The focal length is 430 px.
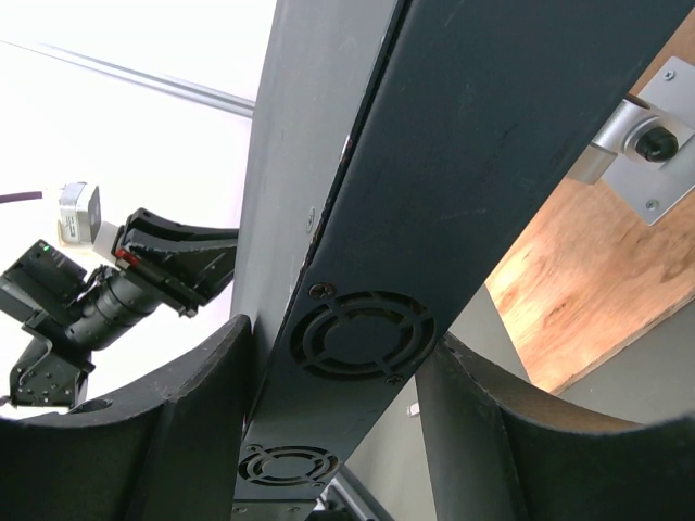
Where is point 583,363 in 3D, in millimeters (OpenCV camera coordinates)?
(204, 85, 364)

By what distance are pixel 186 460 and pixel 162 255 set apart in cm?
34.5

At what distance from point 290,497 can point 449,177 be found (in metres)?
0.164

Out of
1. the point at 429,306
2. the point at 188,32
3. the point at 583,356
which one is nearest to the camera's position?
the point at 429,306

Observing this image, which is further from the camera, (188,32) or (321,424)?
(188,32)

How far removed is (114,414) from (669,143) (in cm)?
35.5

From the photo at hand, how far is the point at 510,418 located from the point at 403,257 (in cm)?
3.8

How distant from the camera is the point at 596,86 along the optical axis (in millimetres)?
68

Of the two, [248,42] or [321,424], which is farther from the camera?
[248,42]

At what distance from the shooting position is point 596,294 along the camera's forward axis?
36.2cm

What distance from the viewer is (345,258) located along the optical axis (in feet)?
0.291

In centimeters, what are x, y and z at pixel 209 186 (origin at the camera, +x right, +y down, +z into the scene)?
(-30.7, -17.3, 94.2)

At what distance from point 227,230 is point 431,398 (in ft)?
1.148

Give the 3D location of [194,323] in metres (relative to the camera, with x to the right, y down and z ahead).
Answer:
(-0.336, 0.132, 0.935)

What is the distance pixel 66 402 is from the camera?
1.424 feet

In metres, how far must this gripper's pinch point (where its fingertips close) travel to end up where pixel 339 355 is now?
0.037

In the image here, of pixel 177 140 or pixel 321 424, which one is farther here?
pixel 177 140

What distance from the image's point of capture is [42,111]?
82.7cm

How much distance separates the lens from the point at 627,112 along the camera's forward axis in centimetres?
28.4

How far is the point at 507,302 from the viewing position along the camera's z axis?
0.460 meters

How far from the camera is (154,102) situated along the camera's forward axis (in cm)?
89.8

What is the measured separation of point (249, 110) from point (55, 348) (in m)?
0.695

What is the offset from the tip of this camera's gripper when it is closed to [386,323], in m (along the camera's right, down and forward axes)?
(0.013, -0.005, -0.043)

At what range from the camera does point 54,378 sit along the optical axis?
0.420 m

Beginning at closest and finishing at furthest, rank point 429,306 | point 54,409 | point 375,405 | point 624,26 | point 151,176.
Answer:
point 624,26, point 429,306, point 375,405, point 54,409, point 151,176

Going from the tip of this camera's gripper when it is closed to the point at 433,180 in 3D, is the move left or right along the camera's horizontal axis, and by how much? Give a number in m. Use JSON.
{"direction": "right", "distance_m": 0.020}

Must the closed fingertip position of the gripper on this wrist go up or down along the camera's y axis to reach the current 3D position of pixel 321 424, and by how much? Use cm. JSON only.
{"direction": "down", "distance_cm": 3.3}
